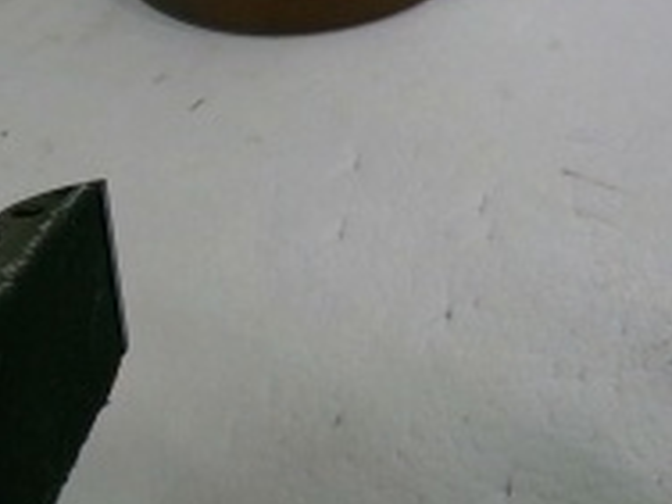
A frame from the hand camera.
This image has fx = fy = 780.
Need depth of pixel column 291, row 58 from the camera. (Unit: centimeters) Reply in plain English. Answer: It's 18.8cm away.
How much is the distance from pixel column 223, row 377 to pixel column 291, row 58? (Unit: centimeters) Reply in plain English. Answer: Roughly 8.8cm.
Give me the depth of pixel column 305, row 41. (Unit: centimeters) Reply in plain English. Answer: About 19.3cm from the camera.
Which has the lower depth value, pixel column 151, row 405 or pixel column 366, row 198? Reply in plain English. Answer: I'd say pixel column 151, row 405.
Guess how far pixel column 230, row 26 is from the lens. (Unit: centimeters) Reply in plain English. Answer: Estimated at 19.6cm.
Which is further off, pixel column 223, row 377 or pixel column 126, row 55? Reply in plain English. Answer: Pixel column 126, row 55 is farther.
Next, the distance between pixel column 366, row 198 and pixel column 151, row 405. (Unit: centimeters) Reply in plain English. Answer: ~5.9cm
